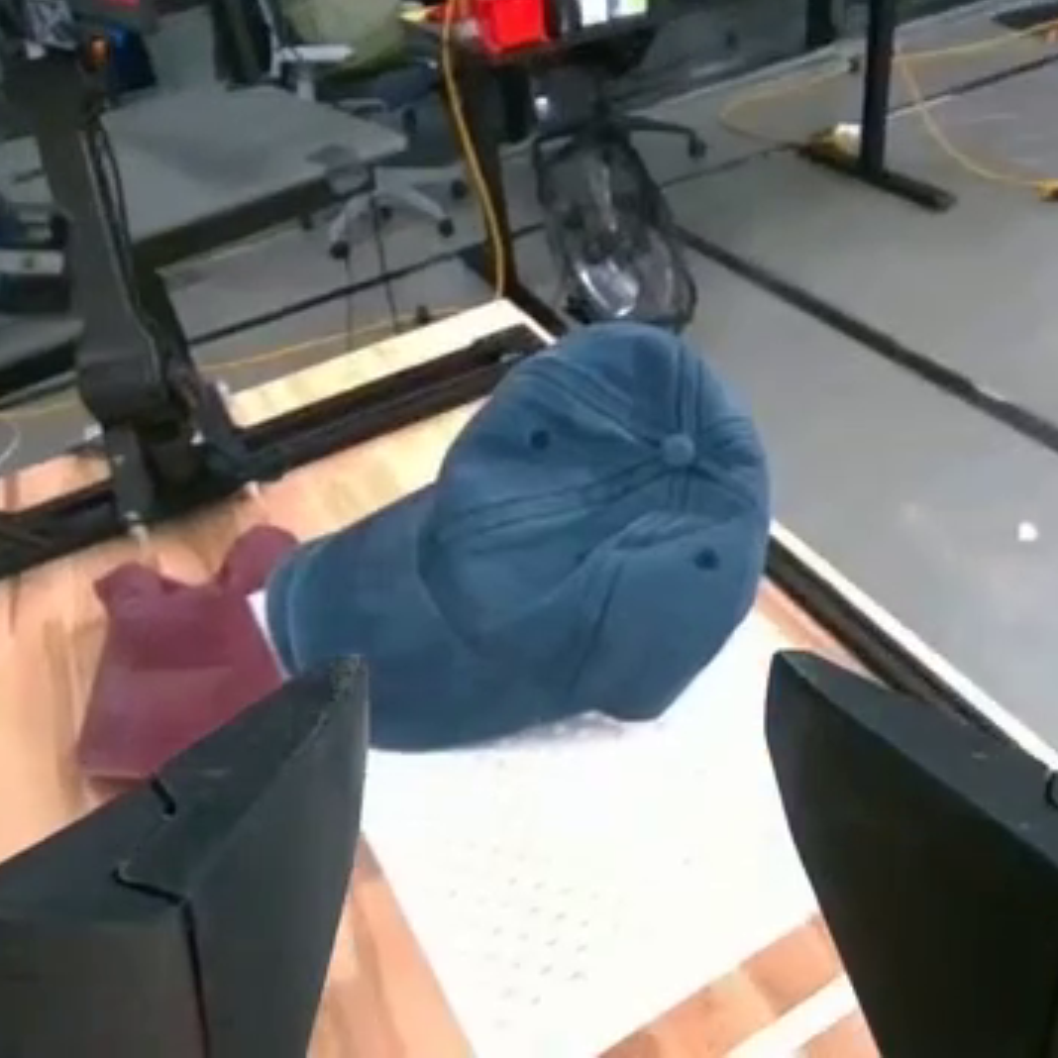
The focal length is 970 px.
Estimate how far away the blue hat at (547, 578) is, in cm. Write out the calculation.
Physical span: about 16.1 cm
Endpoints: (446, 456), (659, 712)
Apparent span = sqrt((659 - 446)^2 + (712 - 456)^2) = 333 px
Distance from the camera = focal length * physical span / apparent span = 970 * 16.1 / 333 = 46.9 cm
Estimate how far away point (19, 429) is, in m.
1.073
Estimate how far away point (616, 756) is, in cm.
43.0
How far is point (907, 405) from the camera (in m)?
2.309
